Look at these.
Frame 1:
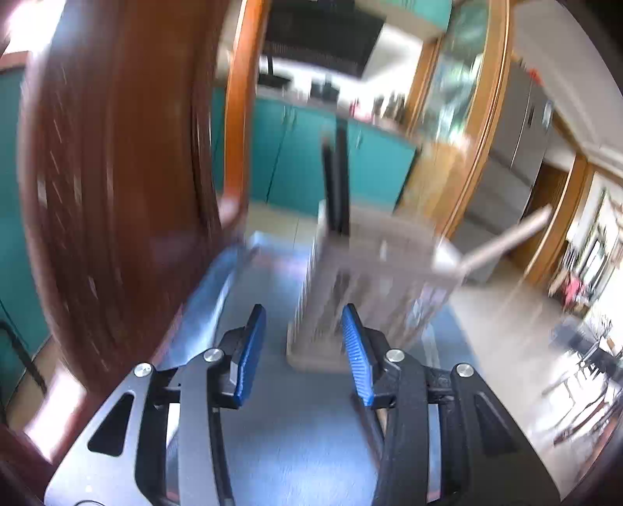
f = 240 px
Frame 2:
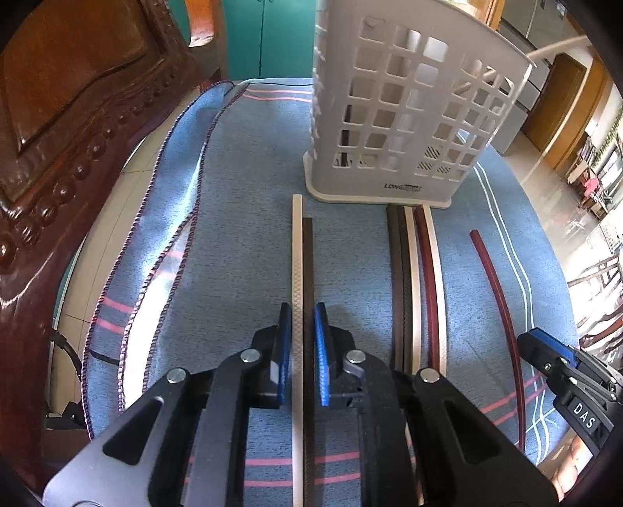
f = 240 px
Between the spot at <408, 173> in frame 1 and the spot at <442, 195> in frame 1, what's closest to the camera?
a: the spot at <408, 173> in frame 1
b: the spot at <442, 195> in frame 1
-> b
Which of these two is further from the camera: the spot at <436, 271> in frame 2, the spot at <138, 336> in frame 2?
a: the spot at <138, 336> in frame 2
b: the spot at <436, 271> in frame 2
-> b
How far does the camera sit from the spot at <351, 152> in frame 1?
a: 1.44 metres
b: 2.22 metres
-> a
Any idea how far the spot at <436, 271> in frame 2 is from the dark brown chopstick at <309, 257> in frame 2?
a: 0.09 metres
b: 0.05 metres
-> a
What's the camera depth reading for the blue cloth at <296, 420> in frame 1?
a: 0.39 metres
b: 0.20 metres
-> b
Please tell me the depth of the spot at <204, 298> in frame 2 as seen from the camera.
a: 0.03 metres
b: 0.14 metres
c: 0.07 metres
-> b
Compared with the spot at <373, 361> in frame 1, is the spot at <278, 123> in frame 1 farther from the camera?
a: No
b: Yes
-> b
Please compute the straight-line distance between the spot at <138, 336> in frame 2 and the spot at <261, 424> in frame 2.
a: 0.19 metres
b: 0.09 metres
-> b
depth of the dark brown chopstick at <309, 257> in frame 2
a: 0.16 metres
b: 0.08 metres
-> a
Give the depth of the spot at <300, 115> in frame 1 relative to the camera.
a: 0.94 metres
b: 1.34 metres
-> b
